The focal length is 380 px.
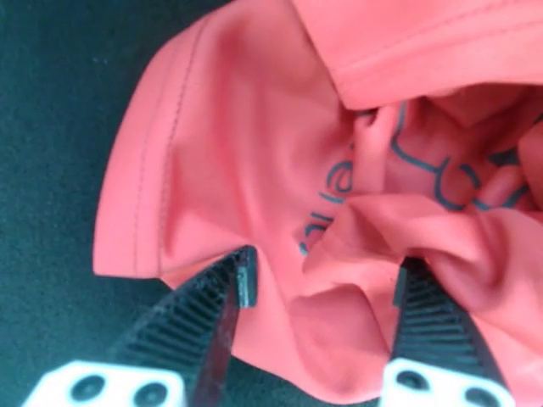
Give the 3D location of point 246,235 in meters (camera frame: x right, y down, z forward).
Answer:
(-0.012, 0.011, 0.136)

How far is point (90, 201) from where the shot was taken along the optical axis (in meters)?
0.159

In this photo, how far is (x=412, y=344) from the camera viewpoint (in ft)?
0.283

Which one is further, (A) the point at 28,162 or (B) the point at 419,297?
(A) the point at 28,162

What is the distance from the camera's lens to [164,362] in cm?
8.4

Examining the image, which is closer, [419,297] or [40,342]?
[419,297]

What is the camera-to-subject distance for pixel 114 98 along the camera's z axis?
15.1 cm

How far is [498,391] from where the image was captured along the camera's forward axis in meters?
0.074

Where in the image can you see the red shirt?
[255, 153]

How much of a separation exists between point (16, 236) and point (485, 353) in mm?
177

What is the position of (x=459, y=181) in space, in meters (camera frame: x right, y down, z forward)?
(0.061, -0.008, 0.132)

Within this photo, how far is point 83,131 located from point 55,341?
0.311 ft

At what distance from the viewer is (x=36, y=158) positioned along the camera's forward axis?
0.155 m

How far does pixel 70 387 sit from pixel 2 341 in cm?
13.4

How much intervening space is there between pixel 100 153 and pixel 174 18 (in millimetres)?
60

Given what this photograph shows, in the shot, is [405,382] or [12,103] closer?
[405,382]

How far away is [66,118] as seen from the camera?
5.96 inches

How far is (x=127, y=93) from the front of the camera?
5.93 inches
